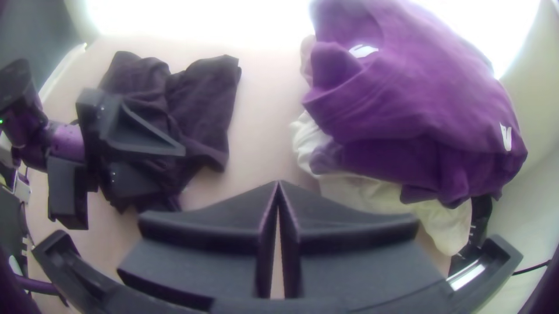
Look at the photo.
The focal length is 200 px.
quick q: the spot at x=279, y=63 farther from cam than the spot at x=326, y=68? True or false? true
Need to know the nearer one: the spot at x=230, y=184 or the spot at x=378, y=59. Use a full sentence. In this photo, of the spot at x=230, y=184 and the spot at x=378, y=59, the one closer to the camera is the spot at x=378, y=59.
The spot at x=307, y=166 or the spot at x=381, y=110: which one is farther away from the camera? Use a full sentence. Seen from the camera, of the spot at x=307, y=166 and the spot at x=381, y=110 the further one is the spot at x=307, y=166.
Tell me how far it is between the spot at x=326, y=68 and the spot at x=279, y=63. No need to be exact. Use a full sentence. The estimated distance from the spot at x=279, y=63 to the spot at x=326, y=68 is 9 in.
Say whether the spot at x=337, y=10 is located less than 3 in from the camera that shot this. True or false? false
